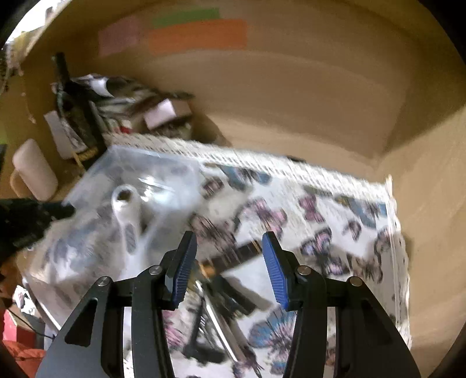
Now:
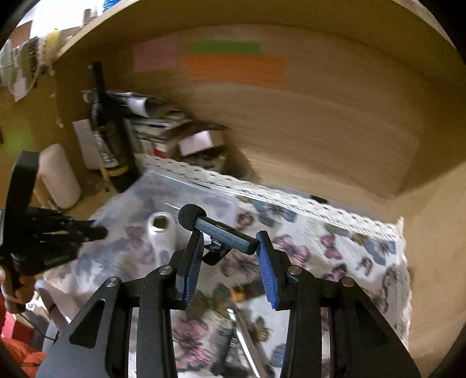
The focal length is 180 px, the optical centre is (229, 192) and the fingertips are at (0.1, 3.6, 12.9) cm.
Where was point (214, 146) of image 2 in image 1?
[179, 116]
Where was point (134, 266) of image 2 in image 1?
[104, 245]
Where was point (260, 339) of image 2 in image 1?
[235, 316]
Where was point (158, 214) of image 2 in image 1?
[122, 188]
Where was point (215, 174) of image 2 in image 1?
[182, 143]
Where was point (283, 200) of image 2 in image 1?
[255, 164]
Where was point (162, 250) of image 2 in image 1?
[127, 224]
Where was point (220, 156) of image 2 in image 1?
[187, 125]
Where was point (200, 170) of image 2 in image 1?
[167, 142]
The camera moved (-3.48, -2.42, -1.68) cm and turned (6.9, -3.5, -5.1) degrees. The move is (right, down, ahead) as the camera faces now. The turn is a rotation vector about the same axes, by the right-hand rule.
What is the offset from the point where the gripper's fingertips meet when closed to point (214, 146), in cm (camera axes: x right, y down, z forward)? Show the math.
Match in image 1: (179, 116)
Lens distortion: too large to triangulate
Depth by eye ~ 34.9 cm
Right of the camera ~ -3.0 cm
Down from the camera ~ -9.2 cm
From the fingertips = (right, down, depth) - fingertips = (-3.0, -9.2, 34.9) - (0.1, 3.6, 12.9) = (-3.1, -12.8, 22.0) cm
If I closed now, would that point be between the fingertips? no
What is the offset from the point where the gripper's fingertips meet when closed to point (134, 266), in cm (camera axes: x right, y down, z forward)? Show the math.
Match in image 1: (104, 245)
Lens distortion: too large to triangulate
Depth by eye ~ 22.8 cm
Right of the camera ~ -14.4 cm
Down from the camera ~ 11.2 cm
From the fingertips = (right, down, depth) - fingertips = (-14.4, 11.2, 22.8) - (0.1, 3.6, 12.9) = (-14.5, 7.6, 9.9) cm
If I closed now, would that point be between the fingertips? no
